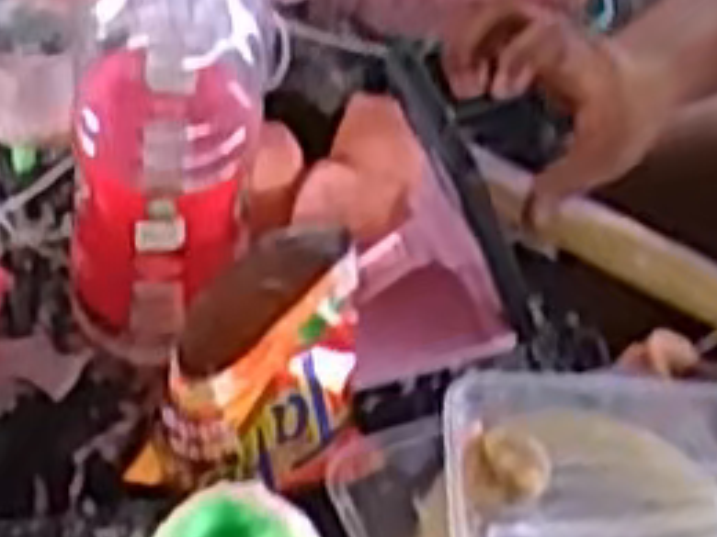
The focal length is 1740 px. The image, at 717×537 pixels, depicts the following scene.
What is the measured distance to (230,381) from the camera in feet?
2.253

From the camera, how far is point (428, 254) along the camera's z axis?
78.9 centimetres

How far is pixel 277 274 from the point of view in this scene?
0.739 metres

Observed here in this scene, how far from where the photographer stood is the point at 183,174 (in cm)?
70.1

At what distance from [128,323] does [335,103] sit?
160 mm

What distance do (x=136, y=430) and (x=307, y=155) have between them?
0.155 meters

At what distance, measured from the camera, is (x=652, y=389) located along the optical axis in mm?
744

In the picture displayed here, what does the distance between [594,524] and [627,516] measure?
0.055 feet

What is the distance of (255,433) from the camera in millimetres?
735

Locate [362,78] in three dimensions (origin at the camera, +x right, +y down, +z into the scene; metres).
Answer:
(0.002, -0.094, 0.867)

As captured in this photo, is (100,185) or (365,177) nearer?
(100,185)

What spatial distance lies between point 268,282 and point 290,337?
1.24 inches

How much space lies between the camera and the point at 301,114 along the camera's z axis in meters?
0.845

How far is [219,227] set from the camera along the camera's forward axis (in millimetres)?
726

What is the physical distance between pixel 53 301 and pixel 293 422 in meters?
0.148

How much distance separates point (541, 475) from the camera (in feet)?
2.305

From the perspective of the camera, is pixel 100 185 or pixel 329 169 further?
pixel 329 169

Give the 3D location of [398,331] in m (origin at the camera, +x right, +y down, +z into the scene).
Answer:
(0.018, 0.029, 0.806)

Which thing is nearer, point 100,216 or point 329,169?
point 100,216

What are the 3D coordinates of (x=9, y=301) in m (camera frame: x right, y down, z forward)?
(-0.164, 0.016, 0.811)

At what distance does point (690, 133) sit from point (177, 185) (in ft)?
1.691
